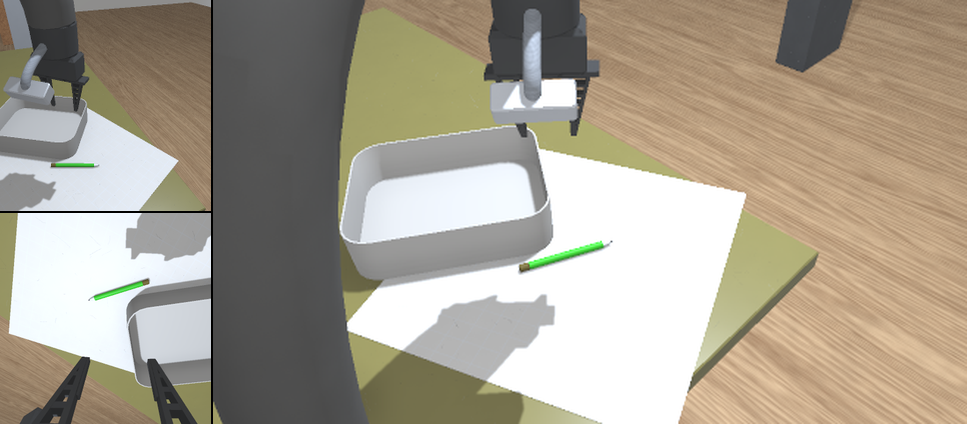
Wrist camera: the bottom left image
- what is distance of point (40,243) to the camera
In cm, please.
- 25.0 cm
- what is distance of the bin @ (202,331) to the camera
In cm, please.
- 28.9 cm
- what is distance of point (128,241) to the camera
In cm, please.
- 22.9 cm
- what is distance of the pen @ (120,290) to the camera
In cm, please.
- 26.1 cm
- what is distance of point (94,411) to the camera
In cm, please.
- 164.5 cm
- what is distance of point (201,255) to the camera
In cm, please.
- 22.2 cm
